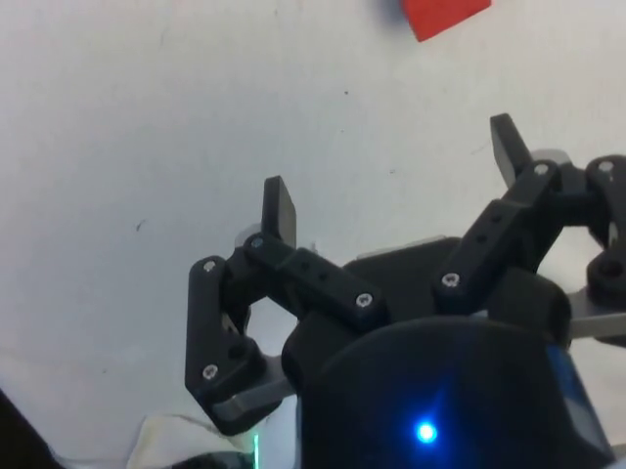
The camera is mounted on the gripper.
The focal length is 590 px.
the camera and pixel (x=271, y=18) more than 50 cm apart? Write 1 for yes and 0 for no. 0
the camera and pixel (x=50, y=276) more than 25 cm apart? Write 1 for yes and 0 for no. 1
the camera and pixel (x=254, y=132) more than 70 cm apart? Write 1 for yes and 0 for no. 0
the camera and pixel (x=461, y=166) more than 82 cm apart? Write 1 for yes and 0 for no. 0
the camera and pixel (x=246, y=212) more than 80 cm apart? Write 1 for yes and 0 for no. 0
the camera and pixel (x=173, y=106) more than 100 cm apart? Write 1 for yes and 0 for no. 0
